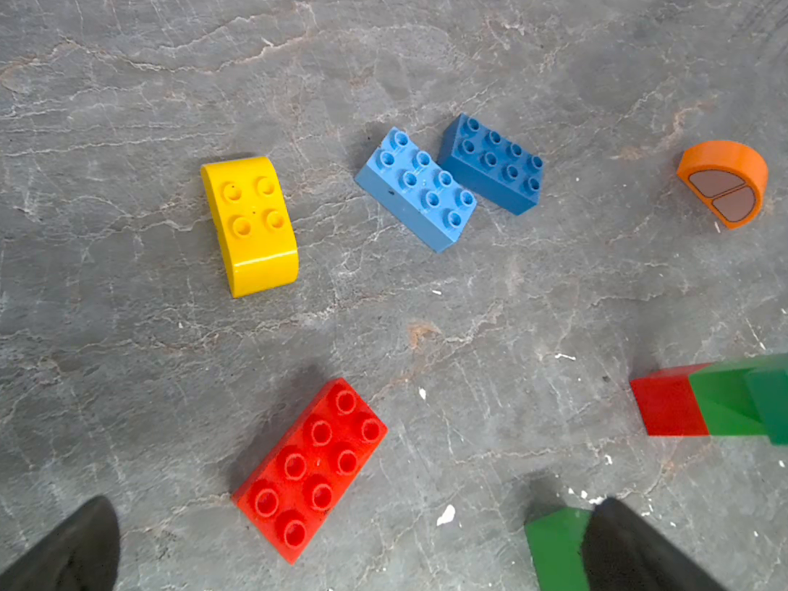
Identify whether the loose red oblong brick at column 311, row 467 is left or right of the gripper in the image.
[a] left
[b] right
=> [a]
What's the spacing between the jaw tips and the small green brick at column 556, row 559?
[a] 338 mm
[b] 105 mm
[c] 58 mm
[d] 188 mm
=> [d]
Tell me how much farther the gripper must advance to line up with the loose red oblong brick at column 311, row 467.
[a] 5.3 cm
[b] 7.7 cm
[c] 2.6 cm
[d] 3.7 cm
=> [b]
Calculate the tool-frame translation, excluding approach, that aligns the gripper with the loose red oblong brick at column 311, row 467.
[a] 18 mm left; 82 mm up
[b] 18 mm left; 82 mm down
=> [b]
